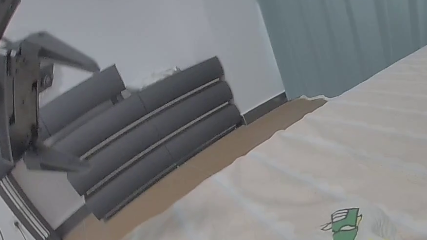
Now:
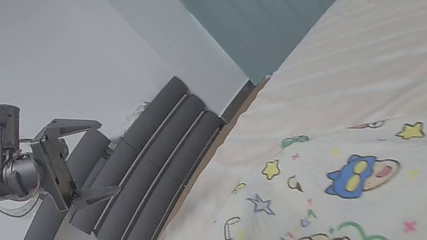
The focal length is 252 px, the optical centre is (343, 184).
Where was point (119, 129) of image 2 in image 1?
[139, 81]
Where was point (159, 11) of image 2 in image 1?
out of view
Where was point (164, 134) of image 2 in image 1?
[181, 107]
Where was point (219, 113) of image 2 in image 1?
[242, 111]
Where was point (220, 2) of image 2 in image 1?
[291, 7]
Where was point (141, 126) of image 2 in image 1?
[162, 89]
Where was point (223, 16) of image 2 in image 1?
[288, 22]
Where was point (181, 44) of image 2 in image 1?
[237, 29]
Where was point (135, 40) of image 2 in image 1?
[196, 4]
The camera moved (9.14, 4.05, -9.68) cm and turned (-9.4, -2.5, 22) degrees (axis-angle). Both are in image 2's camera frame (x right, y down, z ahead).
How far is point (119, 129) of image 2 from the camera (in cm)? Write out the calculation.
Match in image 1: (139, 81)
Lens distortion: too large to triangulate
Estimated depth: about 134.0 cm
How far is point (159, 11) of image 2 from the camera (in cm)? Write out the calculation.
Match in image 1: out of view, so can't triangulate
Estimated depth: about 133.8 cm
